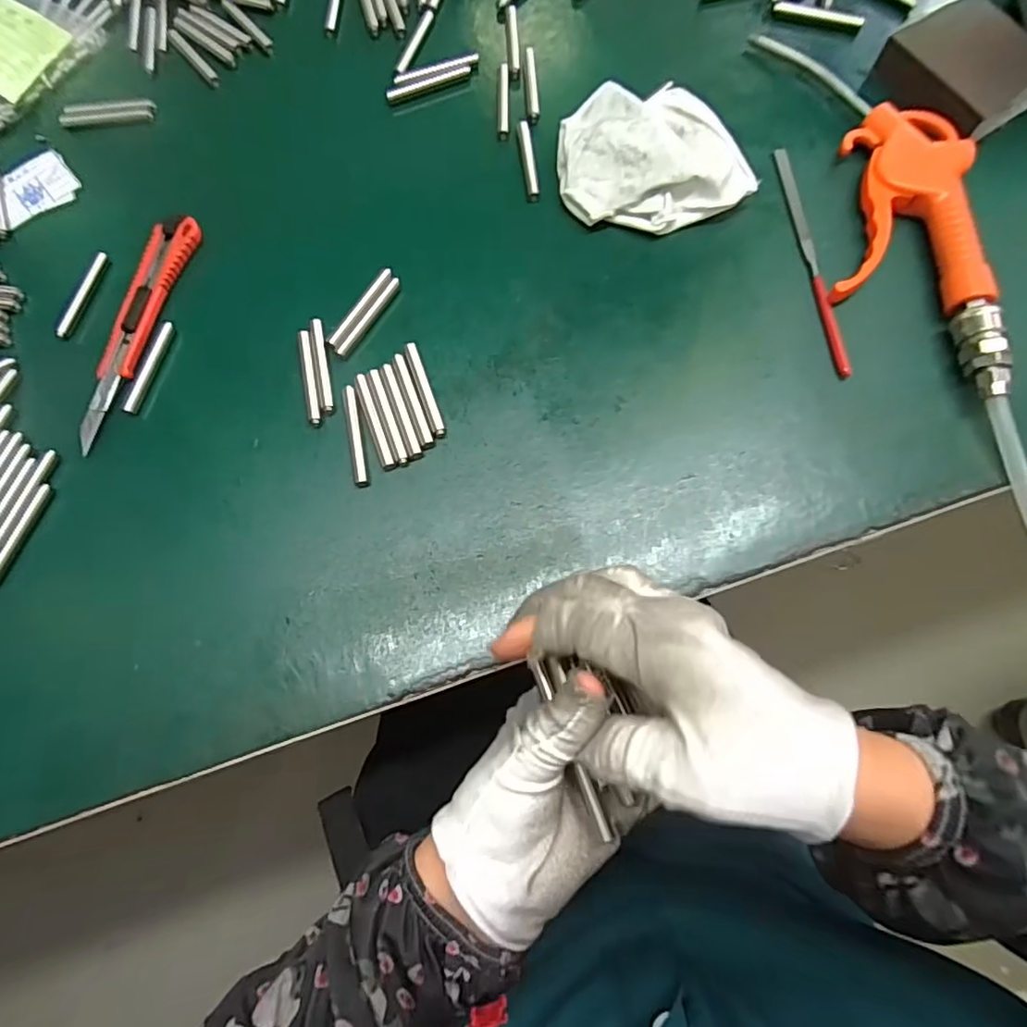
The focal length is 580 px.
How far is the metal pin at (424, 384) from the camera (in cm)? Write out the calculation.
Edge pixels: (408, 343), (441, 438)
Actual size ≈ 5.6 cm
Apparent size = √((441 - 408)² + (438 - 343)²) = 101 px
Distance from the camera = focal length × actual size / apparent size = 580 × 5.6 / 101 = 32.2 cm
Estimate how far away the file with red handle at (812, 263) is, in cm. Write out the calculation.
Edge pixels: (778, 148), (845, 379)
Actual size ≈ 14.1 cm
Apparent size = √((845 - 778)² + (379 - 148)²) = 241 px
Distance from the camera = focal length × actual size / apparent size = 580 × 14.1 / 241 = 33.9 cm
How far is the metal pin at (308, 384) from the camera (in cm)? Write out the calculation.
Edge pixels: (302, 330), (316, 426)
Actual size ≈ 5.5 cm
Apparent size = √((316 - 302)² + (426 - 330)²) = 97 px
Distance from the camera = focal length × actual size / apparent size = 580 × 5.5 / 97 = 32.9 cm
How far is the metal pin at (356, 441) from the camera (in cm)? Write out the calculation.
Edge pixels: (348, 385), (363, 487)
Actual size ≈ 5.7 cm
Apparent size = √((363 - 348)² + (487 - 385)²) = 103 px
Distance from the camera = focal length × actual size / apparent size = 580 × 5.7 / 103 = 32.1 cm
